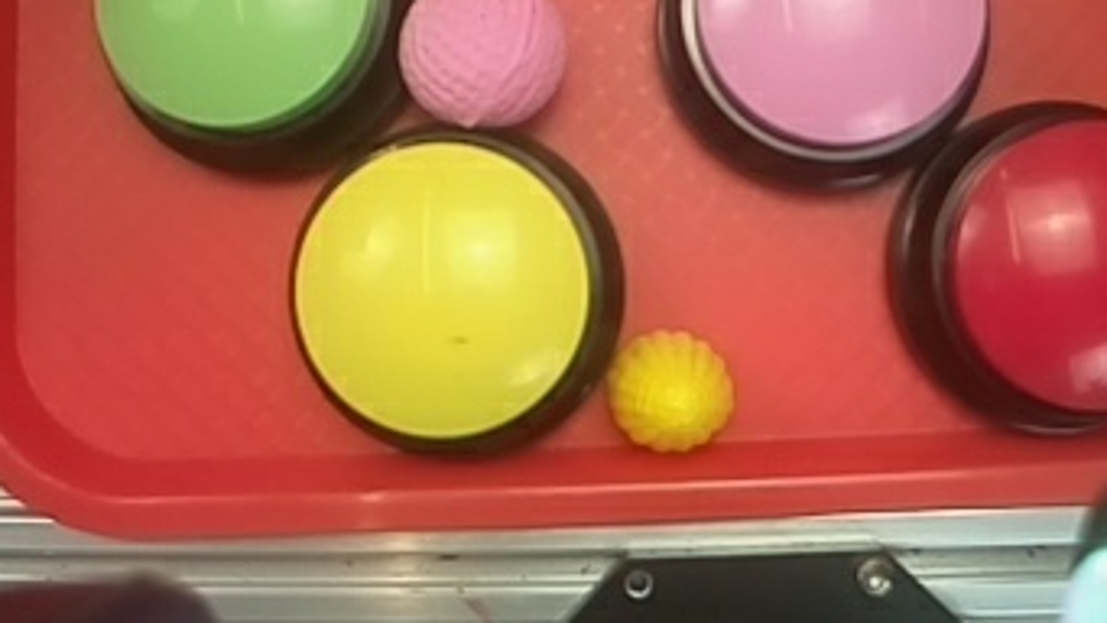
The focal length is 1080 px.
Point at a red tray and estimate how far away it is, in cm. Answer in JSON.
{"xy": [30, 313], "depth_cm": 28.6}
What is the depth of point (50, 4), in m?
0.289
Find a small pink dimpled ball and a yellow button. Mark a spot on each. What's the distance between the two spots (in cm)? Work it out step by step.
Small pink dimpled ball: pixel (482, 47), depth ≈ 25.7 cm
Yellow button: pixel (446, 283), depth ≈ 25.2 cm
Gap across the image ≈ 5.7 cm
Depth gap = 25.7 - 25.2 = 0.5 cm
Total distance = sqrt(gap across the image^2 + depth gap^2) = sqrt(5.7^2 + 0.5^2) = 5.7 cm
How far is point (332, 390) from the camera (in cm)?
26.0
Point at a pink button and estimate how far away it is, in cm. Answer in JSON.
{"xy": [835, 8], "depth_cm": 26.0}
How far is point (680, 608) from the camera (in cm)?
26.9
